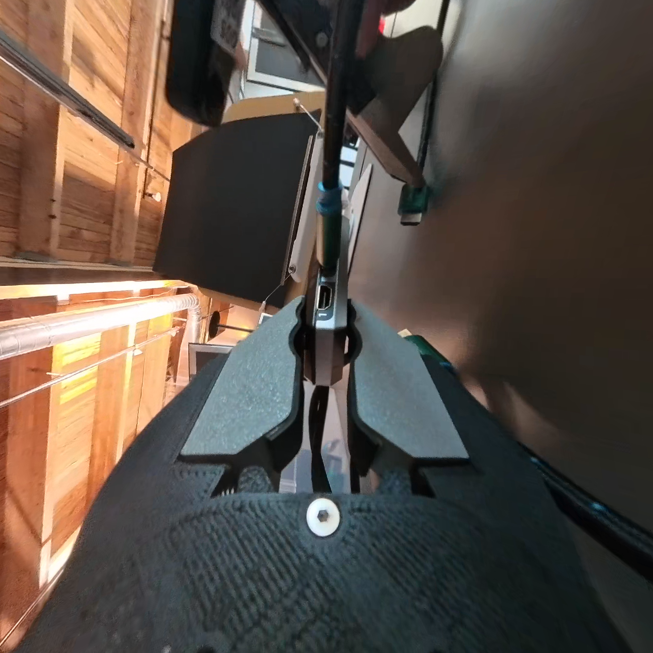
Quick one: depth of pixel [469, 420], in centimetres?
7.2 centimetres
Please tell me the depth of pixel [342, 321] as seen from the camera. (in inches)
4.4 inches
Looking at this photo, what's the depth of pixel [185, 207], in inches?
22.2 inches
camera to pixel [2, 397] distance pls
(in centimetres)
269.4 centimetres
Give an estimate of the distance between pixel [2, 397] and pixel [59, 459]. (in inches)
56.3 inches
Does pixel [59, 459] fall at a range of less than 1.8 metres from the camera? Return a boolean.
False
